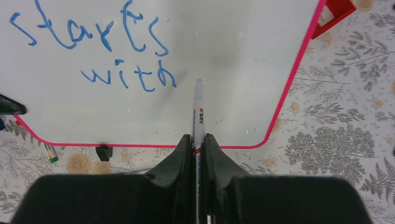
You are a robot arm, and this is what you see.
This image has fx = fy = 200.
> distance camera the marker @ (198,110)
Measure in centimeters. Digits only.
15.4
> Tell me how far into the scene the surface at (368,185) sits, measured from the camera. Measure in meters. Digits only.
0.344
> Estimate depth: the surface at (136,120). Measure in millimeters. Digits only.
267
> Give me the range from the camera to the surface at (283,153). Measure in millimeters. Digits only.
341
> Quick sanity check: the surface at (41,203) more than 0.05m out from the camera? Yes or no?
No.
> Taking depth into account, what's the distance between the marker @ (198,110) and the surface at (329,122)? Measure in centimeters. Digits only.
29.4
